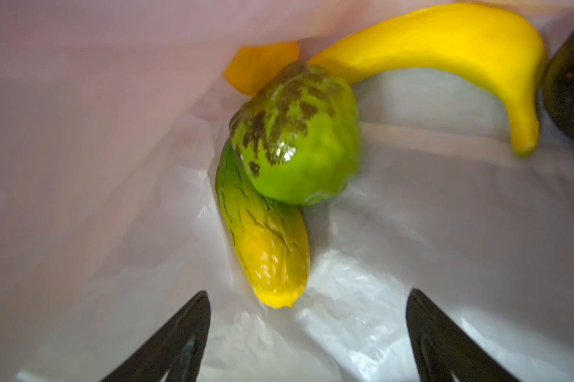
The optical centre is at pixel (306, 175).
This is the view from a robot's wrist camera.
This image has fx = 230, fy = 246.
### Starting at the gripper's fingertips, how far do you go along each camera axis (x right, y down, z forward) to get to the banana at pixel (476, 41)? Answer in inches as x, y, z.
[3.7, -4.6, 1.1]

